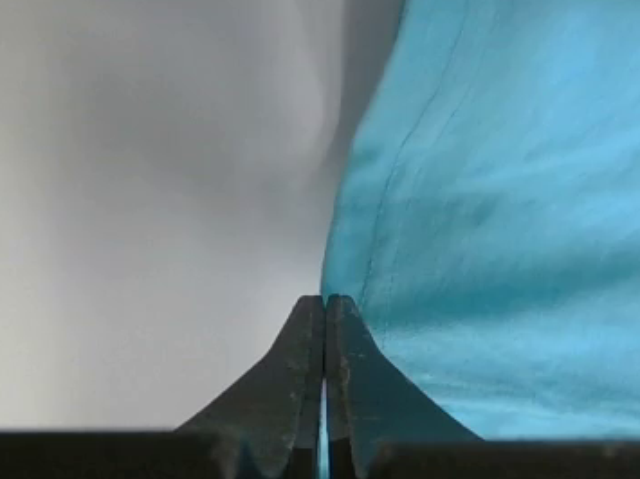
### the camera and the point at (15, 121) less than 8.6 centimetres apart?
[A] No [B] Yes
A

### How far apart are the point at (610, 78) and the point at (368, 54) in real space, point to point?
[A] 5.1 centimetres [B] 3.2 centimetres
A

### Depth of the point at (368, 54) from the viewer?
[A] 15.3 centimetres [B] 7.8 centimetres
A

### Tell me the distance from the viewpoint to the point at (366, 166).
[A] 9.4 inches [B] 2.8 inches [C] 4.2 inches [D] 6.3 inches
D

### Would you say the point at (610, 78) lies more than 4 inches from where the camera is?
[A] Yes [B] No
A

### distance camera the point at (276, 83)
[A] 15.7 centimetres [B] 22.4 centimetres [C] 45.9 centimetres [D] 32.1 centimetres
A

